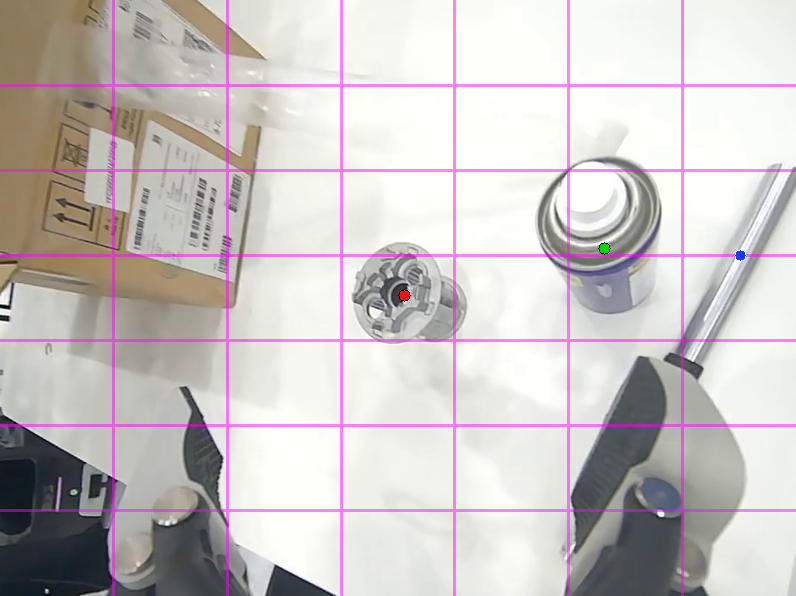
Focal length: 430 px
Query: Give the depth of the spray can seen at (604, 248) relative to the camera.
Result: 6.0 inches
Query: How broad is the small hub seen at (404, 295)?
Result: 2.8 inches
